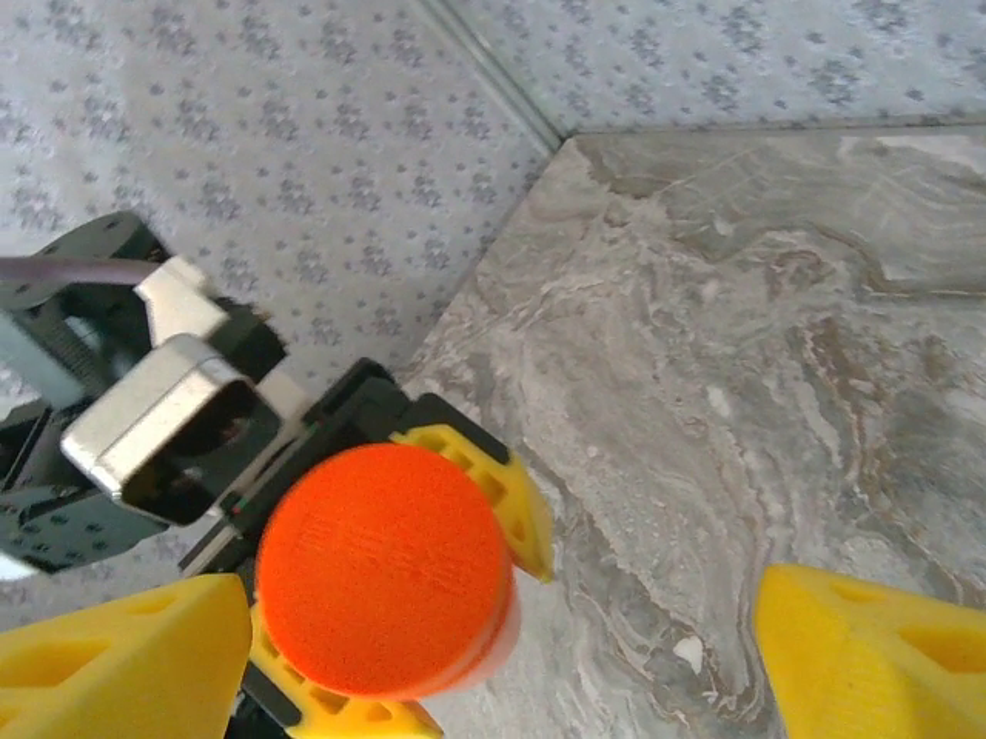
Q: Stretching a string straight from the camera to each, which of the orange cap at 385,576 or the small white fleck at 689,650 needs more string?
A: the small white fleck
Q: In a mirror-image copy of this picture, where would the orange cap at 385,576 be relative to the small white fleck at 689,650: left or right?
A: right
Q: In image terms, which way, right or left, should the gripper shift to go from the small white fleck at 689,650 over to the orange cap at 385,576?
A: left
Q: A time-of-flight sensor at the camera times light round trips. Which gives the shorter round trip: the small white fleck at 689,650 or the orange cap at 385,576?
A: the orange cap
